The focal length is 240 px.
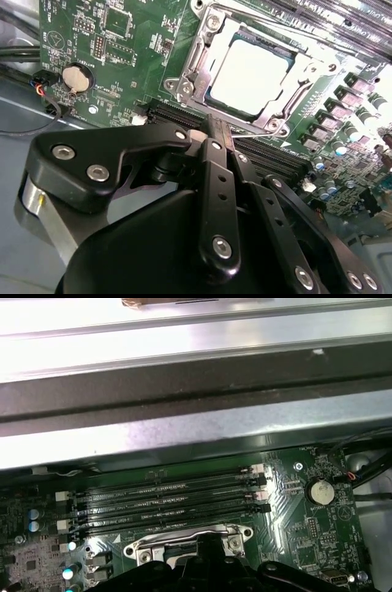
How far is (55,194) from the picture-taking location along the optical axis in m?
0.070

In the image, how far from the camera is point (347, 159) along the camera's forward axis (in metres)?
0.198

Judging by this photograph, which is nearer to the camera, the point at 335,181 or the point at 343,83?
the point at 343,83

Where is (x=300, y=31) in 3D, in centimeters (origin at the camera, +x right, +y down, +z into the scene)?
(6.4, -6.9, 14.5)

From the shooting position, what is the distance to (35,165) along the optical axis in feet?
0.225

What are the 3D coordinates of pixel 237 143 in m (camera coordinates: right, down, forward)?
(0.035, -0.002, 0.200)

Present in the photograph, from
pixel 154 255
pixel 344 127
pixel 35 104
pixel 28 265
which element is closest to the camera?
pixel 154 255

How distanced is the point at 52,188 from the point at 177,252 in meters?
0.040

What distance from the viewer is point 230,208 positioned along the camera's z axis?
79 millimetres

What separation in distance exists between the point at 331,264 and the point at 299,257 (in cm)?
2.3

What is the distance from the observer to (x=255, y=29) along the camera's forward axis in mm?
143

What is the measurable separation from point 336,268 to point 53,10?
20.6 centimetres

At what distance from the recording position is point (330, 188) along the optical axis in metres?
0.209

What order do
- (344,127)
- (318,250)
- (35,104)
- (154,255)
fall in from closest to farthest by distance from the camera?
1. (154,255)
2. (318,250)
3. (344,127)
4. (35,104)

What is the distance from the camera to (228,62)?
0.511ft

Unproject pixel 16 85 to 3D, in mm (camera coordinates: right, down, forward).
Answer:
(-155, -52, 208)

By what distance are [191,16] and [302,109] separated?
101 mm

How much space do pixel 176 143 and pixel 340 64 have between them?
0.405ft

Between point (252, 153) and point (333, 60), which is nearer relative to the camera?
point (333, 60)

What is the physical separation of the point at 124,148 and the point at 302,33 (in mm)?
127

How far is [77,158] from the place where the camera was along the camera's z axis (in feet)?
0.242

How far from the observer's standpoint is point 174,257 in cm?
6.4
